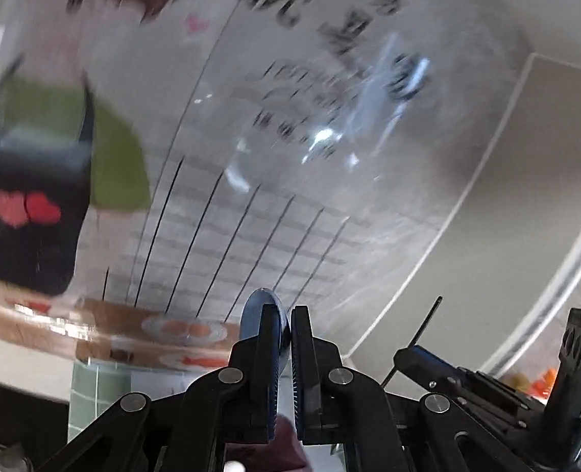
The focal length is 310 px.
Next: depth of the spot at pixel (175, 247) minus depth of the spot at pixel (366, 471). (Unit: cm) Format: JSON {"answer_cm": 26.7}
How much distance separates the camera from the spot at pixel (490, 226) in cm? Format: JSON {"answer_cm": 38.5}
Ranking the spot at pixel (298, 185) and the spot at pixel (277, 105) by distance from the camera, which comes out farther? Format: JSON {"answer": "spot at pixel (298, 185)"}
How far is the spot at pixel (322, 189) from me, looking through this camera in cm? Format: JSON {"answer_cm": 33.9}
